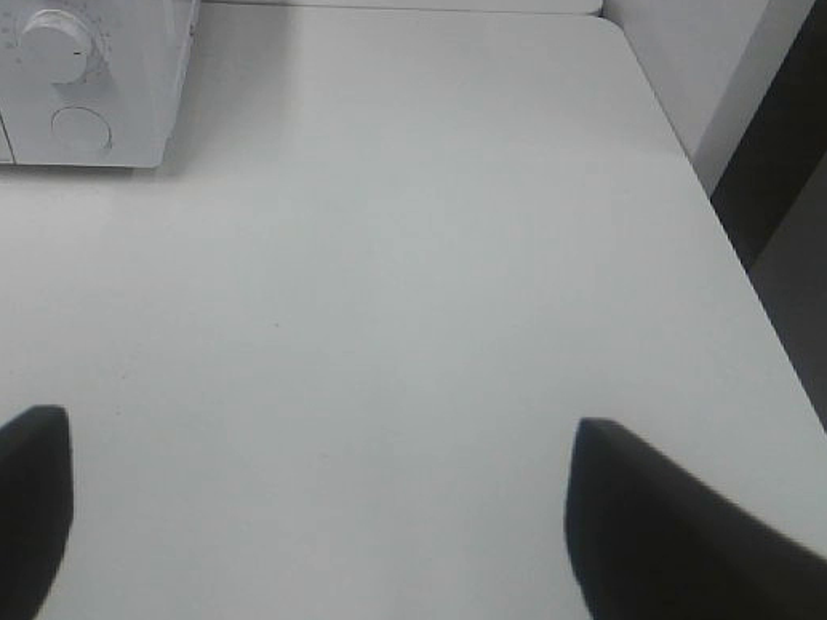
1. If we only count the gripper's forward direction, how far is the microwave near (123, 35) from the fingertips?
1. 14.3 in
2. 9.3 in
1
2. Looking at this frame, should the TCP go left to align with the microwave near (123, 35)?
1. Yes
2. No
1
